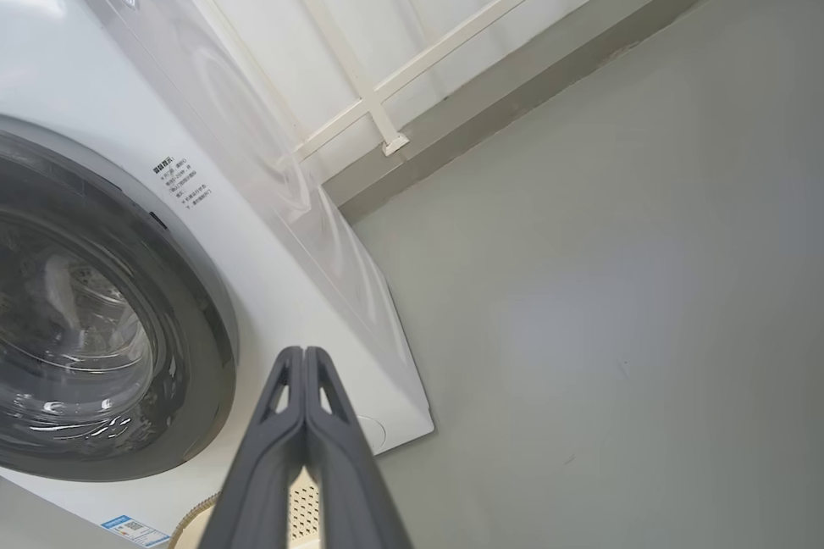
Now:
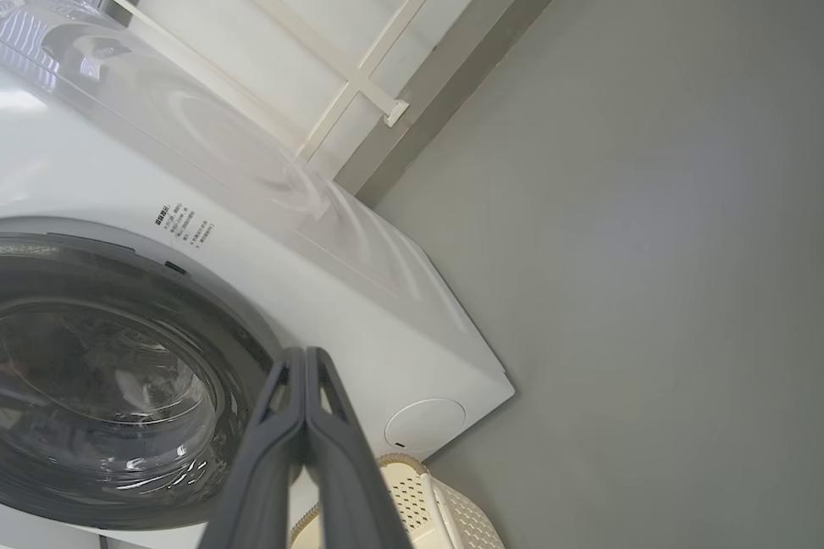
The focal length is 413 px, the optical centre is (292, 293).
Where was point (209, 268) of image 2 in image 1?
[191, 231]
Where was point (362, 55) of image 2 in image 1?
[380, 79]
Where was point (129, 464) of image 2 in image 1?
[46, 405]
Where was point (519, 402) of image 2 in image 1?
[435, 439]
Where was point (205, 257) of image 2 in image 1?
[192, 219]
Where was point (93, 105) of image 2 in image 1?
[126, 32]
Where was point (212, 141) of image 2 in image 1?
[226, 109]
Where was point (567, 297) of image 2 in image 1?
[502, 357]
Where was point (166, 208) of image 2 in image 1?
[169, 160]
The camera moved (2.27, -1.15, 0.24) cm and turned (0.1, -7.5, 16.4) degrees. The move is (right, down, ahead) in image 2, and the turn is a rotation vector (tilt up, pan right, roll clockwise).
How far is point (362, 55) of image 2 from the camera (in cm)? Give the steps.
Same point in image 1: (380, 79)
Lens distortion: small
With the camera's turn undone = (380, 79) rotated by (-0.1, 7.5, -16.4) degrees = (371, 50)
Shift in x = 371 - 362 = 9 px, too small to triangulate
Depth by eye: about 99.9 cm
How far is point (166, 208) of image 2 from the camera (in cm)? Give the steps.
Same point in image 1: (169, 160)
Lens distortion: small
With the camera's turn undone = (169, 160) rotated by (-0.1, 7.5, -16.4) degrees = (194, 197)
Shift in x = 194 - 166 = 28 px
Pixels from centre = 194 - 292 = -98 px
Depth = (focal length * move right - pixels from centre * move ahead) / shift = (413 * 2.27 - (-98) * 0.24) / 28 = (937.51 - (-23.52)) / 28 = 961.03 / 28 = 34.3 cm
